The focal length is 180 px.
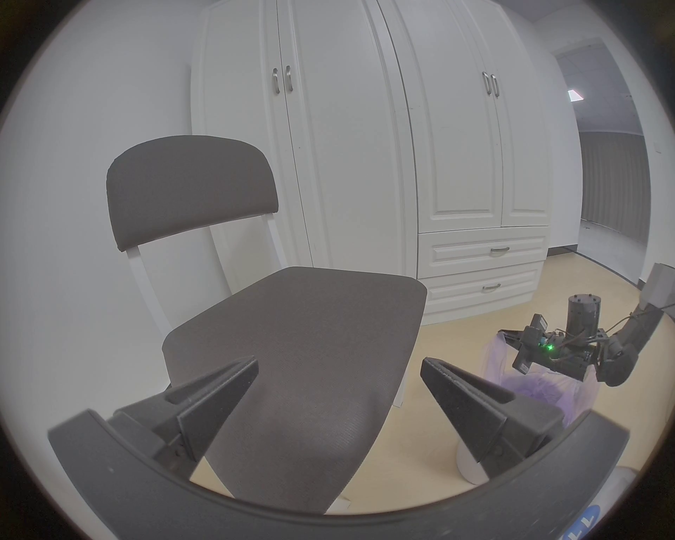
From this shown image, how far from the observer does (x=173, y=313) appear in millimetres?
604

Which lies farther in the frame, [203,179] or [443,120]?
[443,120]

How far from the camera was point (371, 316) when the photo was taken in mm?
245

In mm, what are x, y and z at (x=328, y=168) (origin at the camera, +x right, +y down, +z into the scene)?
(-25, -339, 549)

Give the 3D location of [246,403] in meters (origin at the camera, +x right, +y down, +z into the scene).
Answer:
(-0.085, 0.126, 0.139)

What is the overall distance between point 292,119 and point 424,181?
493 millimetres

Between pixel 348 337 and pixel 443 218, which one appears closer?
pixel 348 337

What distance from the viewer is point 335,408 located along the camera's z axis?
0.132 meters

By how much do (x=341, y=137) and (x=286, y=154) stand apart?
0.191 m

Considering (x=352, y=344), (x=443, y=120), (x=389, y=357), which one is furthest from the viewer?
(x=443, y=120)

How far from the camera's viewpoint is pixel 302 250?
26.20 inches

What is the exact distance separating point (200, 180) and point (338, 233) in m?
0.448

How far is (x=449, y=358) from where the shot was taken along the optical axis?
601mm

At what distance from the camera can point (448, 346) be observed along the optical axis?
2.148 feet

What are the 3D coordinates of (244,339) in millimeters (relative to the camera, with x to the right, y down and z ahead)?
(-128, 95, 227)

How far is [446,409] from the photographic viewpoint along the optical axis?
63 millimetres

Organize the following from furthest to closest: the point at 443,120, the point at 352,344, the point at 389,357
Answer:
the point at 443,120 → the point at 352,344 → the point at 389,357

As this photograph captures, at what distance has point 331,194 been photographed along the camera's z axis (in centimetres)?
58.3

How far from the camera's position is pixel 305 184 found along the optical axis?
0.572 meters

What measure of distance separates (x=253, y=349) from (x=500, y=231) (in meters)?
0.923

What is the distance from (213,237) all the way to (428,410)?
993 mm

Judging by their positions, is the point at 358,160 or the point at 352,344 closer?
the point at 352,344

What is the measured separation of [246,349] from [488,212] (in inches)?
34.47
